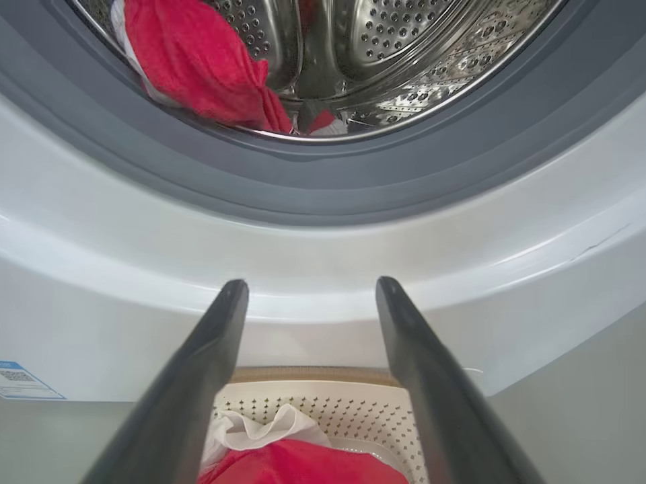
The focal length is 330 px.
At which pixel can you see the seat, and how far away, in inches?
No seat in view

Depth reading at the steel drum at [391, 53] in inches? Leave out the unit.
18.8

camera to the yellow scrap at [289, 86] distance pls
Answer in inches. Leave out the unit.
Not found

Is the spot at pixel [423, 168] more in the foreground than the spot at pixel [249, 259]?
Yes

